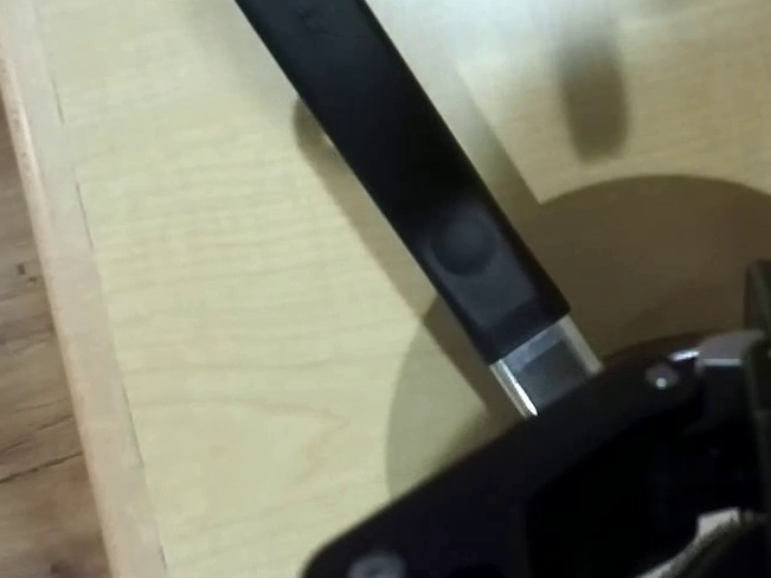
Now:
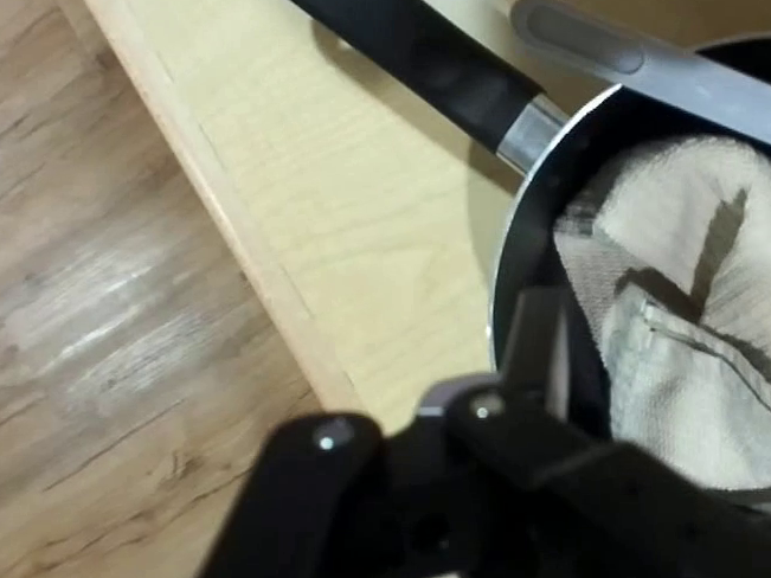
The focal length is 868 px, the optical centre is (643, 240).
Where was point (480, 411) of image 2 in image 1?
on the gripper
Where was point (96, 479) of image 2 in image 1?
out of view
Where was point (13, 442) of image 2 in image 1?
out of view
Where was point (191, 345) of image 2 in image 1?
out of view
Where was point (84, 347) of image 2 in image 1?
out of view
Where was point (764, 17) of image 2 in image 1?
out of view
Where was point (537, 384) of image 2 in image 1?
on the gripper
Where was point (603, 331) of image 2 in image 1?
out of view
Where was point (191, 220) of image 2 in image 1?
out of view
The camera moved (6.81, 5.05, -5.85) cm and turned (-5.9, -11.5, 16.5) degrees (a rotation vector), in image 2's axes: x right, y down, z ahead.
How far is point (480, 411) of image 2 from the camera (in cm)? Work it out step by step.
In image 1: it moves with the camera, so can't triangulate
Depth ≈ 11.3 cm
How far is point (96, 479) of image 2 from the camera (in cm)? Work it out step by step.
In image 1: out of view, so can't triangulate
Depth ≈ 125.2 cm
